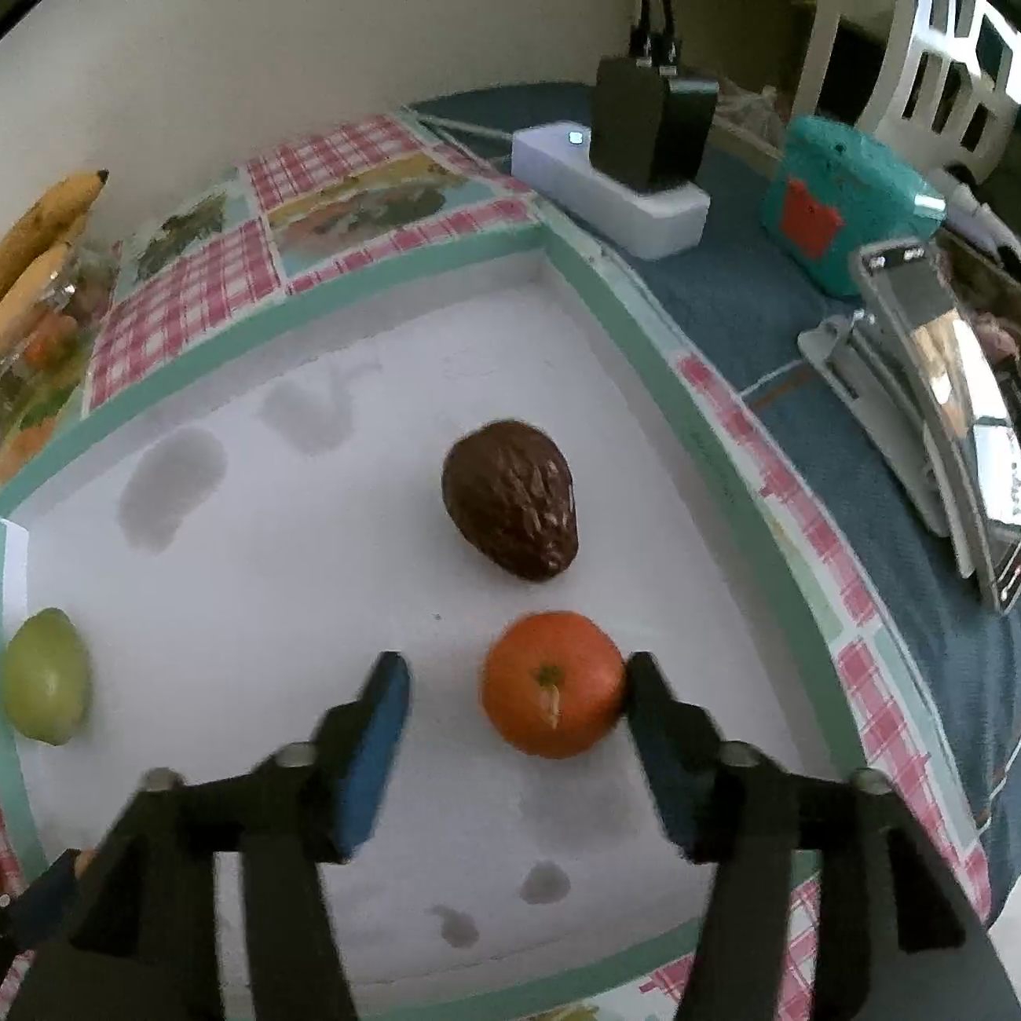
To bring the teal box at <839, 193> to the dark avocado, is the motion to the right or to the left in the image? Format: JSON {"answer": "left"}
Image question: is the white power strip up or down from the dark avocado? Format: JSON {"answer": "up"}
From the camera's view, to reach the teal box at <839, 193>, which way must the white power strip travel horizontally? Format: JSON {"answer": "right"}
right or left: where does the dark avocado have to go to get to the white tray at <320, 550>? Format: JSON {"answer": "left"}
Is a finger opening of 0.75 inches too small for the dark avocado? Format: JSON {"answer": true}
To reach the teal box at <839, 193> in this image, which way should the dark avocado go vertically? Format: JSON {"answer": "up"}
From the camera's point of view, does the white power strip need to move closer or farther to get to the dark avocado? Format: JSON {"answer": "closer"}
